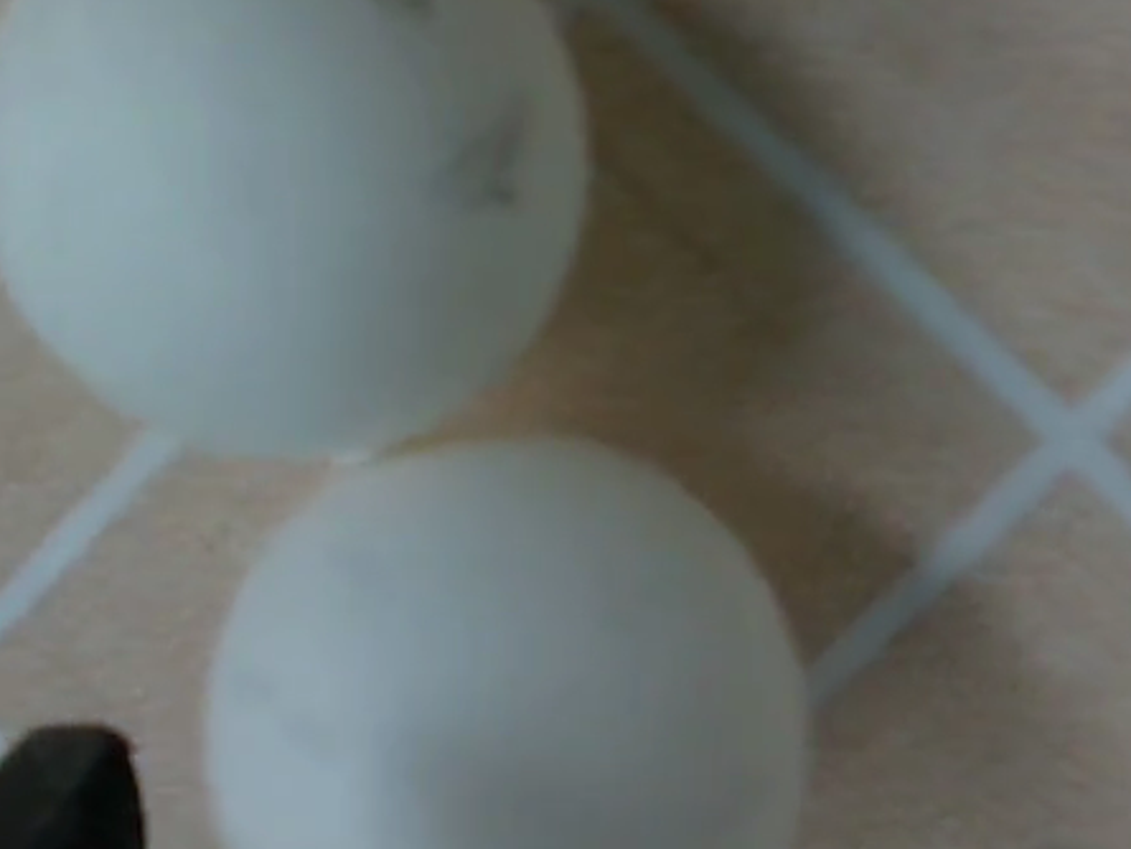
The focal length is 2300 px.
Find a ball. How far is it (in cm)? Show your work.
Location: (501, 707)
Edge pixels: (207, 739), (804, 739)
Apparent span = 804 - 207 = 597 px
Real span ≈ 3.7 cm
Depth = focal length · real span / apparent span = 2300 · 3.7 / 597 = 14.3 cm
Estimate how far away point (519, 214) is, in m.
0.131
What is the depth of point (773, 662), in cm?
13.8
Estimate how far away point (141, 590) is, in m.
0.172
